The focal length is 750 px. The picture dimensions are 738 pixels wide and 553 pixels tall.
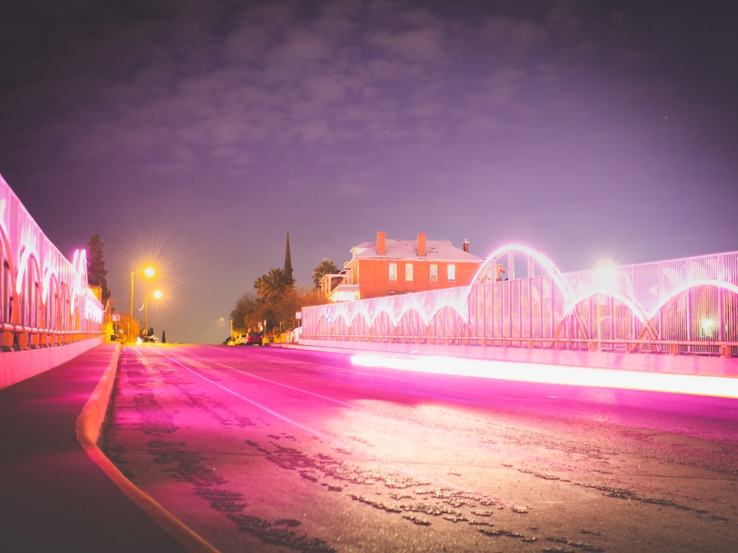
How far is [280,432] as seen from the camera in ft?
34.2

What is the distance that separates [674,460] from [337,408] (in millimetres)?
6677

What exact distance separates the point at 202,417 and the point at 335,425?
238cm

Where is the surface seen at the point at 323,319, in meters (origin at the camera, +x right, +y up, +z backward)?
(-4.58, -4.32, -74.43)

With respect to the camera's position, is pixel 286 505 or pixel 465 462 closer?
pixel 286 505

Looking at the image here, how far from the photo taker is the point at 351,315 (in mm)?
64249

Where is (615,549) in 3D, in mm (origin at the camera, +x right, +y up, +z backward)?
(1638, -1819, -4958)

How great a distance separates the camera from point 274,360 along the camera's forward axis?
36654 mm

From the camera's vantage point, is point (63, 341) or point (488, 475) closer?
point (488, 475)

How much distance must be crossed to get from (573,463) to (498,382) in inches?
581

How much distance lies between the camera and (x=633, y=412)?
14.0 meters

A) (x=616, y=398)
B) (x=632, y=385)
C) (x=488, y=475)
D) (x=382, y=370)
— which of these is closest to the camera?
(x=488, y=475)

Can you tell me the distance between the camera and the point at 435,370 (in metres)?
30.1

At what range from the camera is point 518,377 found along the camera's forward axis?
24424mm

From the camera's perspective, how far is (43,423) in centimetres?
947

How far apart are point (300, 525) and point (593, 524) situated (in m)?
2.19

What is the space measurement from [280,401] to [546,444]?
22.4 feet

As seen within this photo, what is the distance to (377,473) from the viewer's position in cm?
750

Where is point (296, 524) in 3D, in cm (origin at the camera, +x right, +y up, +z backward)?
(-54, -183, -550)

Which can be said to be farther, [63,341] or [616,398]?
[63,341]

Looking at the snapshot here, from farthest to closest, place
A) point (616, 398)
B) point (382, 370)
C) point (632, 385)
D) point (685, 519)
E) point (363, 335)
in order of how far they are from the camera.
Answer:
point (363, 335) → point (382, 370) → point (632, 385) → point (616, 398) → point (685, 519)

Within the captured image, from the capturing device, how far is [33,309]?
20.0 meters

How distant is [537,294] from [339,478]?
27538 mm
